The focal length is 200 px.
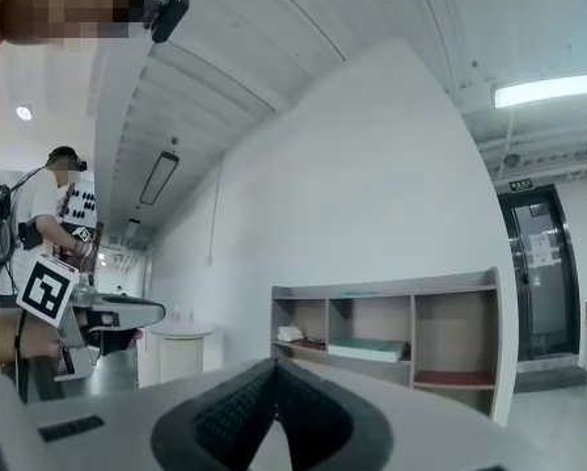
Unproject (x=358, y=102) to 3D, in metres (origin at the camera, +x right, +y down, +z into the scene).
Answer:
(0.380, -0.773, 1.046)

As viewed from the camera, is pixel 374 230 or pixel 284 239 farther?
pixel 284 239

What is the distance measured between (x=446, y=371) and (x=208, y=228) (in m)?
2.020

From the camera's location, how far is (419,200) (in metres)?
0.723

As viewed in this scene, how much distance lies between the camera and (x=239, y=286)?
132.8 cm

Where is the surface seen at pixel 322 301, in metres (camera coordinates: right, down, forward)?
(0.141, 0.303, 0.884)

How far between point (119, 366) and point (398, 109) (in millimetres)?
3559

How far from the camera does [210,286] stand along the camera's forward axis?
160.3cm

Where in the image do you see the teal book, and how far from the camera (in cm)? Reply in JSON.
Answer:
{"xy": [368, 348], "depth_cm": 57.0}

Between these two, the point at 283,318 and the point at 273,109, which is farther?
the point at 273,109

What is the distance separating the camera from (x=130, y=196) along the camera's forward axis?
2.652 m

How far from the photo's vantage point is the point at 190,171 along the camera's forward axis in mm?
2338

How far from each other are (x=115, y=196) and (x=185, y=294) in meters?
2.278

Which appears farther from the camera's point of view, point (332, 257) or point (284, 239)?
point (284, 239)

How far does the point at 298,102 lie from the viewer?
4.706 feet

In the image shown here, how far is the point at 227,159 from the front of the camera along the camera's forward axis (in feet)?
6.603

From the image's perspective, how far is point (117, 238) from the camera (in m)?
3.991

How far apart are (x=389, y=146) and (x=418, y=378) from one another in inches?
37.09
